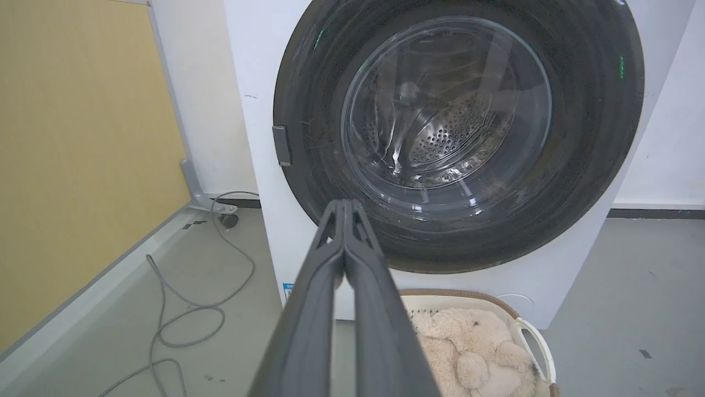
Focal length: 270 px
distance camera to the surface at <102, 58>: 69 cm.
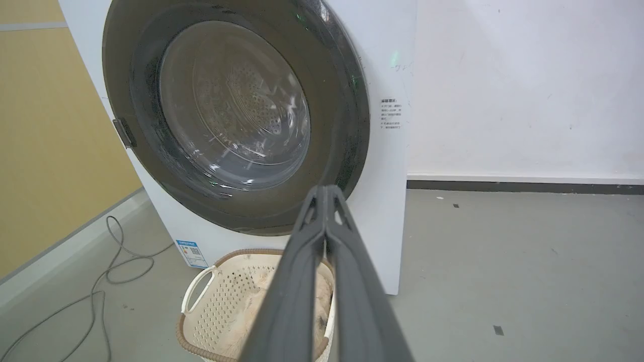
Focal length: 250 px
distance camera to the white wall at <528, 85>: 73 cm.
